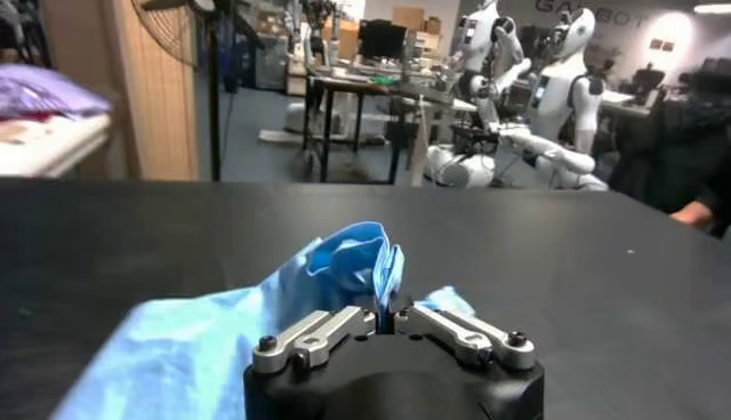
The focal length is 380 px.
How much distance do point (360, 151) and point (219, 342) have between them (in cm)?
351.9

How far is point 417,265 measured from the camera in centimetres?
46.9

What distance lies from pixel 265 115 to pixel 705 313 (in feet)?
14.839

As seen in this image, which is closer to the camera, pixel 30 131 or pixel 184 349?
pixel 184 349

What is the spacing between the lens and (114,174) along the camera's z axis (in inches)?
41.14

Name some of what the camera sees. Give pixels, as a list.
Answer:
- T-shirt (354,263)

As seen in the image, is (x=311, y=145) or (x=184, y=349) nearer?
(x=184, y=349)

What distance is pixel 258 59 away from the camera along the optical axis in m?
5.869

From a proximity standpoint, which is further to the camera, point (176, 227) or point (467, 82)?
point (467, 82)

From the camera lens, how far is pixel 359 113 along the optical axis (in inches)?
139.72

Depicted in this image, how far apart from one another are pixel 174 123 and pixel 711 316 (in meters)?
1.927

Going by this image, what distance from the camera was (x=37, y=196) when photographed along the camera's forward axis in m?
0.491

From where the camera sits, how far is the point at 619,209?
75.2cm

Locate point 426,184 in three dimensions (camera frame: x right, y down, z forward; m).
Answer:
(0.501, -0.230, 3.143)

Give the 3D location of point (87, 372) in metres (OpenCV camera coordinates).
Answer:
(-0.191, 0.110, 0.255)

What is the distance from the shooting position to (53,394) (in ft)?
0.844

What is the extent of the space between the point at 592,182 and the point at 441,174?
45.48 inches

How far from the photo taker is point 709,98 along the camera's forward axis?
1.920 metres
